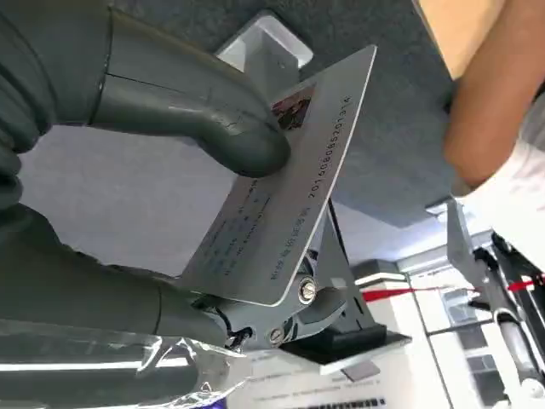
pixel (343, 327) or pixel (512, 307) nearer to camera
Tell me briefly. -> It looks like pixel (343, 327) is nearer.
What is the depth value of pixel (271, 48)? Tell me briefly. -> The depth is 1.24m.
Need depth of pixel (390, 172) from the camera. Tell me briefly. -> The depth is 2.73m.
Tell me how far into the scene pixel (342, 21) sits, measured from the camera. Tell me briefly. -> It's 1.30m away.
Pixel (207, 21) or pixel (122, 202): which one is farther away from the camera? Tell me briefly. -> The farther one is pixel (122, 202).
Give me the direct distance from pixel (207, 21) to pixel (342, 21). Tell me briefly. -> Roughly 0.47m.
